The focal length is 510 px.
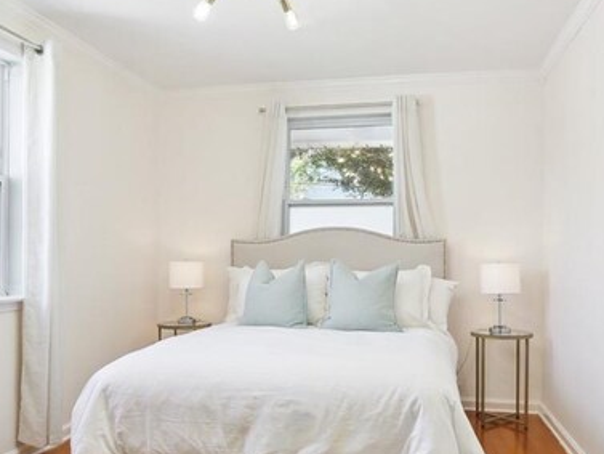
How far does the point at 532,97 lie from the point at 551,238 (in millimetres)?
1143

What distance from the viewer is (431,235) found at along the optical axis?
13.3ft

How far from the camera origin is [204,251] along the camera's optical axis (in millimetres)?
4526

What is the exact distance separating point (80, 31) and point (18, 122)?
0.78 meters

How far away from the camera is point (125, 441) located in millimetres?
2185

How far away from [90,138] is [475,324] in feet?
10.5

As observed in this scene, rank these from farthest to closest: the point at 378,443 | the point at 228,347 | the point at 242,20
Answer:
the point at 242,20 → the point at 228,347 → the point at 378,443

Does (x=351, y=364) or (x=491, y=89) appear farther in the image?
(x=491, y=89)

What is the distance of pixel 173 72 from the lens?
4.22 meters

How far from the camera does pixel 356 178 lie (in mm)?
4372

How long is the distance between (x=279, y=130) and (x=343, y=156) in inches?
23.1

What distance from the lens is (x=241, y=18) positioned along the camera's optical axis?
127 inches

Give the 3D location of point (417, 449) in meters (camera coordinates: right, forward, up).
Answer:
(0.44, 1.88, -0.85)

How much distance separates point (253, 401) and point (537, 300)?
272 cm

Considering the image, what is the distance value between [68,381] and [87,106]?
6.20 feet

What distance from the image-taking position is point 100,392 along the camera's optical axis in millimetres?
2254

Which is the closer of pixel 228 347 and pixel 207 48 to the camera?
pixel 228 347

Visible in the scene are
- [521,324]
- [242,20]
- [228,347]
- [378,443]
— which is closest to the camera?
[378,443]

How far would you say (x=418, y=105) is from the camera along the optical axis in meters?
4.20

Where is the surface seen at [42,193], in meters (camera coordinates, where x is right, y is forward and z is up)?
(-1.52, 3.02, 0.19)

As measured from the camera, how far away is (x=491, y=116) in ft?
13.5

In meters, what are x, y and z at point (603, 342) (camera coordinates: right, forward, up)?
(1.53, 2.54, -0.59)

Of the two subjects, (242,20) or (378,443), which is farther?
(242,20)
